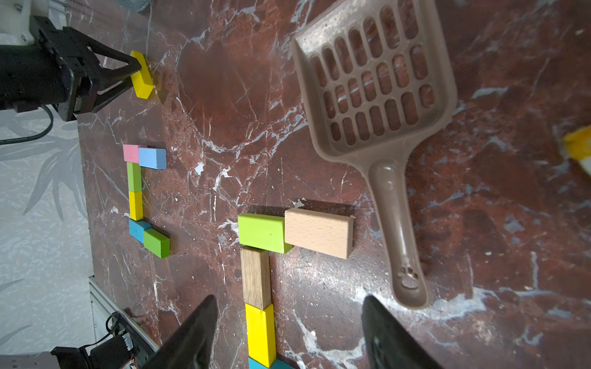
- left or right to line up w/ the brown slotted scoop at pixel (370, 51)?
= right
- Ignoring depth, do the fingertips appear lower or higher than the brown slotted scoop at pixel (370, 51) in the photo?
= lower
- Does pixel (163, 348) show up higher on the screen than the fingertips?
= no
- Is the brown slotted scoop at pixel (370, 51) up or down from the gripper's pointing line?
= up
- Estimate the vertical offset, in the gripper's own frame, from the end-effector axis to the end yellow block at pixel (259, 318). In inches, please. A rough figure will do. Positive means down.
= 5
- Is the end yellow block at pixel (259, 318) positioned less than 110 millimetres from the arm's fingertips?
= no
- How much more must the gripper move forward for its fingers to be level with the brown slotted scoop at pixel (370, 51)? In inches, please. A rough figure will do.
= 4
